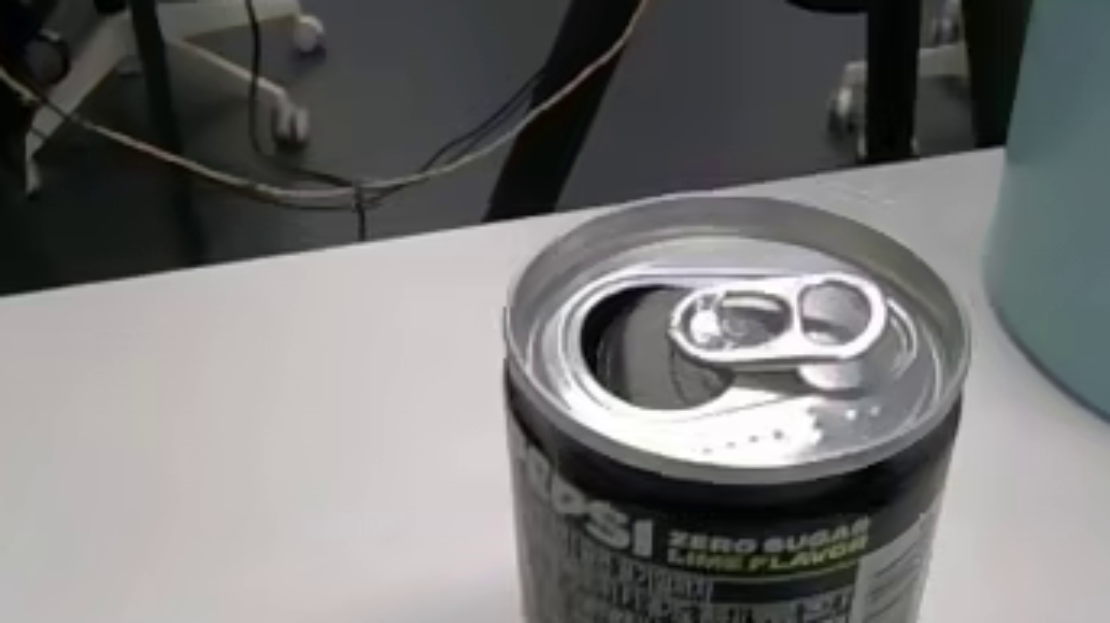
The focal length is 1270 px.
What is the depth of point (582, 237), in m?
0.157
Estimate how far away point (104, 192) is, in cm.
193.8
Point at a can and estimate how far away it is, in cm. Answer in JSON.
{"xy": [727, 482], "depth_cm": 12.4}
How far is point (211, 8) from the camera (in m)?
2.246
